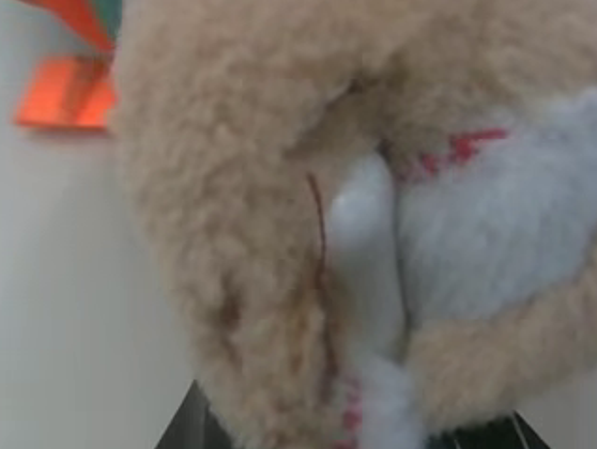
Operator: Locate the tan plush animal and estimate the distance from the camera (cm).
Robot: column 393, row 198, 6.6cm
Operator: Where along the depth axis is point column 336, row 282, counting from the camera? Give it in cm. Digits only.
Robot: 6.4
